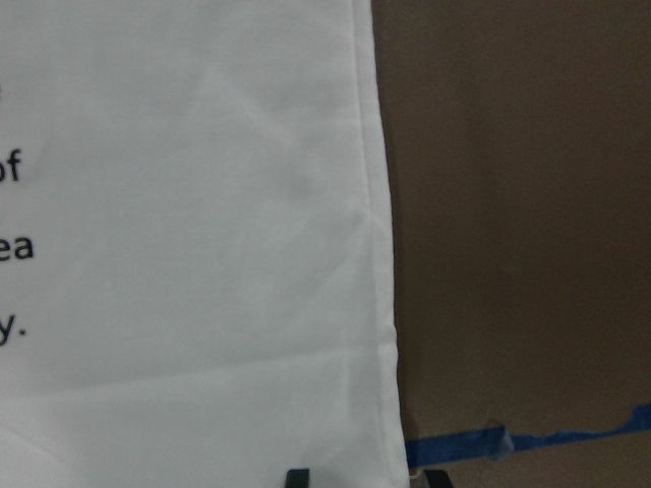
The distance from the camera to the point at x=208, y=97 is 137 millimeters.
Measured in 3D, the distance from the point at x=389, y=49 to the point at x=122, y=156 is 84 millimeters.
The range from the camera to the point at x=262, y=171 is 140 millimeters.
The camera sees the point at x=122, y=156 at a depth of 136 millimeters.
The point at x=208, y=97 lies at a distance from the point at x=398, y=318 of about 89 millimeters.
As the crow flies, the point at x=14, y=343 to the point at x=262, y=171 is 87 millimeters.
